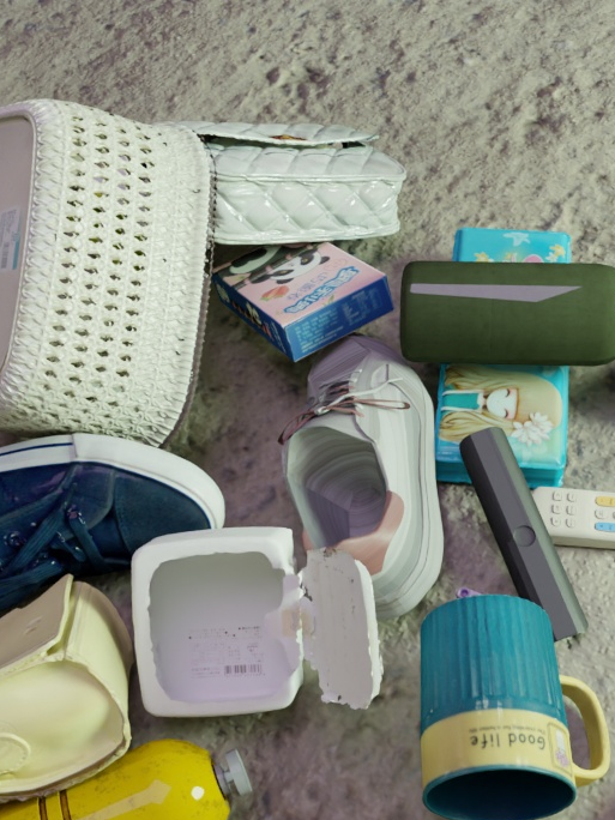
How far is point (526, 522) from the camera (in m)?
0.703
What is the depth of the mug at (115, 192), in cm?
92.6
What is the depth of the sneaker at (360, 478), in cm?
72.8
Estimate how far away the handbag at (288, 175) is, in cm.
87.8
